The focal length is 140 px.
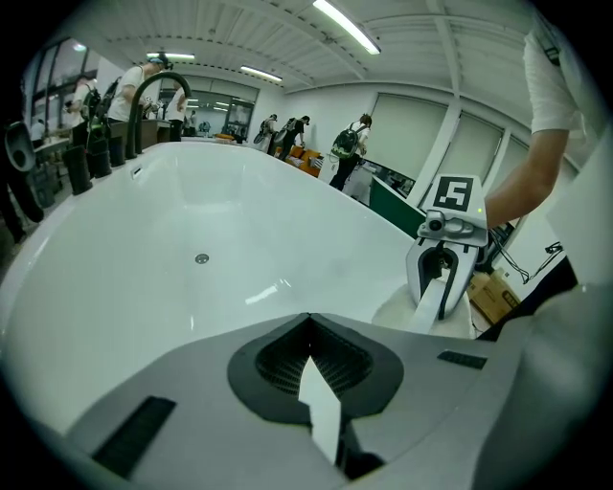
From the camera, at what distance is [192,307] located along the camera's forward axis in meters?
0.429

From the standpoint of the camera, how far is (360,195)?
2.929 metres

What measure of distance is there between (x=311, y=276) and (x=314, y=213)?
25.3 centimetres

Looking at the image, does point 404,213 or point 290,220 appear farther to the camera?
point 404,213

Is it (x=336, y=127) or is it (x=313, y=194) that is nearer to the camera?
(x=313, y=194)

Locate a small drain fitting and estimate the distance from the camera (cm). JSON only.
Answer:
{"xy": [201, 258], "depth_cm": 60.4}

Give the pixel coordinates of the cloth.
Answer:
[397,308]

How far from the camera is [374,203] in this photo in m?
2.167

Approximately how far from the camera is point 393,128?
222.6cm

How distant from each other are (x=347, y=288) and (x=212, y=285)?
536 mm

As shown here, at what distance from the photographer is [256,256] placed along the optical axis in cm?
72.0

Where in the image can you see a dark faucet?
(165,75)

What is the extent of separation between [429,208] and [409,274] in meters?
0.104

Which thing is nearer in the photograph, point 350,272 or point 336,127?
point 350,272

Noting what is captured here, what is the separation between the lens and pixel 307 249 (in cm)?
59.8

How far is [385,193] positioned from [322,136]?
2690mm

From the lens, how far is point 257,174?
90.5cm

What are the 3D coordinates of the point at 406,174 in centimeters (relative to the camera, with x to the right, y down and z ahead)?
(192.6, -135.7, 232.8)

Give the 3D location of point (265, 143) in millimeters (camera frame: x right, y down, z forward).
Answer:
(-1419, -3471, 4255)

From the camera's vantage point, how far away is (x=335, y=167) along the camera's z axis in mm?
2775
